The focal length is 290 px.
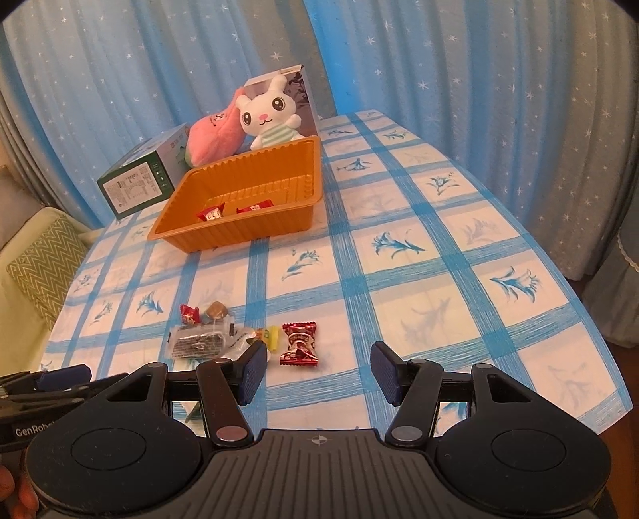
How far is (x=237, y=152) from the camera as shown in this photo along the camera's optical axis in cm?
75.6

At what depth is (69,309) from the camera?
0.44 metres

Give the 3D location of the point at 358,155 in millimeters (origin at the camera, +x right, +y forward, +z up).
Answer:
(77, 557, 241)

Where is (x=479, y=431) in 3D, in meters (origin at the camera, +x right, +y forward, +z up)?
(0.035, 0.053, -0.034)

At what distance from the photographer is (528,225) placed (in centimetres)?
101.3

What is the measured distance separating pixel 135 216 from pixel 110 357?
436mm

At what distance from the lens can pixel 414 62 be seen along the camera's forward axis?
0.65 metres

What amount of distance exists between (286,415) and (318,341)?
0.08 metres

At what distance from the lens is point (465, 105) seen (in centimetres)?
67.8

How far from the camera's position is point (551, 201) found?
2.948 ft

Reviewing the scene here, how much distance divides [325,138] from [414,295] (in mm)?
521

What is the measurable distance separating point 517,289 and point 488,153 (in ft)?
2.51

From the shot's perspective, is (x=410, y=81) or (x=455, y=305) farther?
(x=410, y=81)

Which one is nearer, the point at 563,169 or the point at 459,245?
the point at 459,245

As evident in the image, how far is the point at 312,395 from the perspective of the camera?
0.26 meters

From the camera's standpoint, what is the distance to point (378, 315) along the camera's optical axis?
0.30m

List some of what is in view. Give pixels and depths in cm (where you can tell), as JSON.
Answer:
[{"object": "orange tray", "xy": [239, 234], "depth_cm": 42.2}, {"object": "green cushion", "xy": [39, 260]}, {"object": "clear dark-filled packet", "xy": [199, 343]}, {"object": "small red candy", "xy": [189, 313], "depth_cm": 33.6}, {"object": "red wrapped candy", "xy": [299, 343], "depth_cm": 27.7}]

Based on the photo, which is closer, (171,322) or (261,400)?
(261,400)
